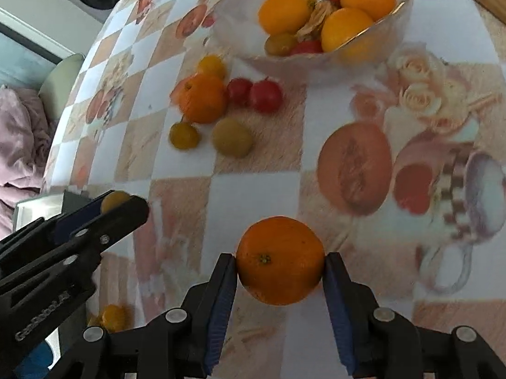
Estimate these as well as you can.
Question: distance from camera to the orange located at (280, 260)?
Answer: The orange located at (280, 260) sits about 10.8 centimetres away.

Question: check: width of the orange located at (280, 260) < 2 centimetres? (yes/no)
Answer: No.

